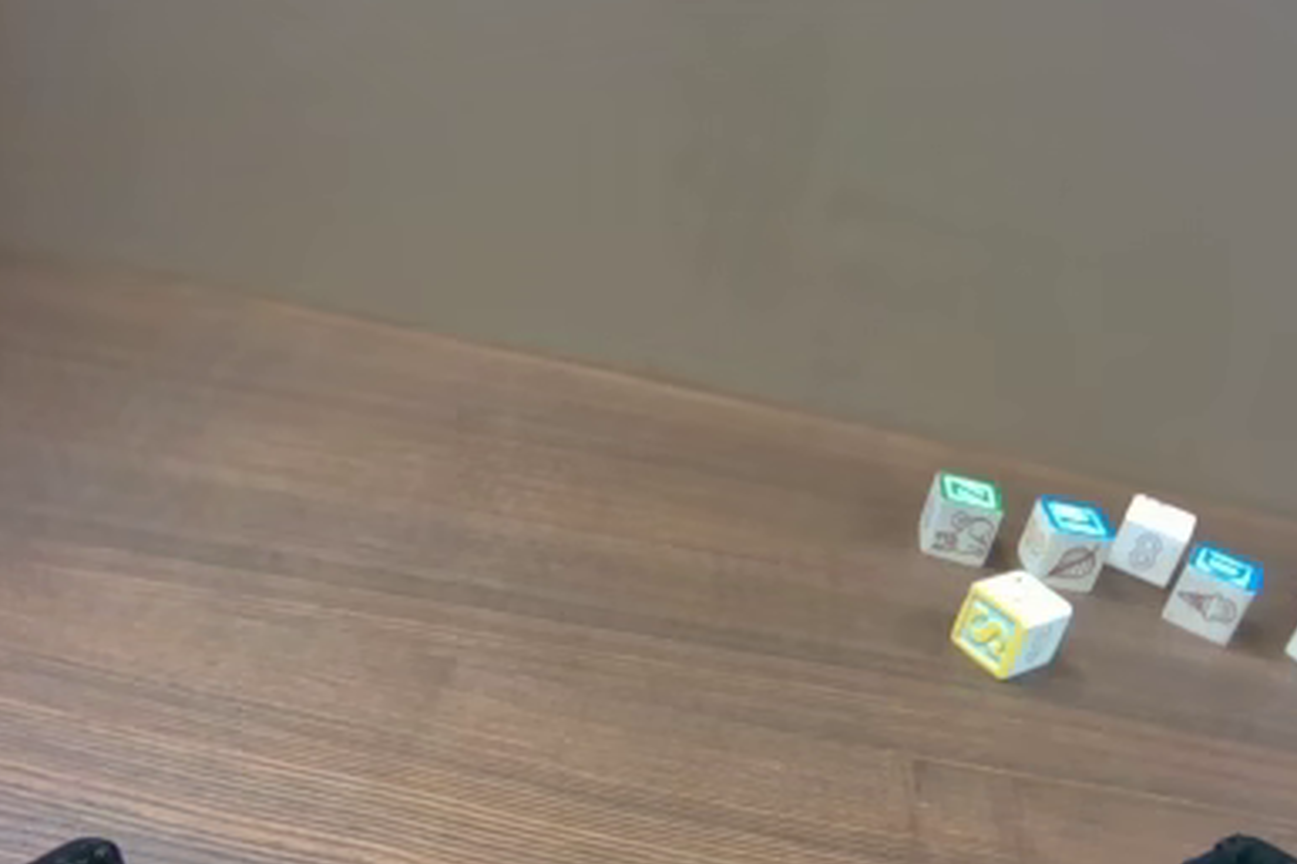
Consider two statements: the tree cube seen at (1013, 623) is to the right of the white picture cube seen at (1221, 579), and the tree cube seen at (1013, 623) is to the left of the white picture cube seen at (1221, 579). Which statement fails, the first claim or the second claim? The first claim.
To get the tree cube seen at (1013, 623) out of the picture by the longest sideways route, do I slide it left or right? Left.
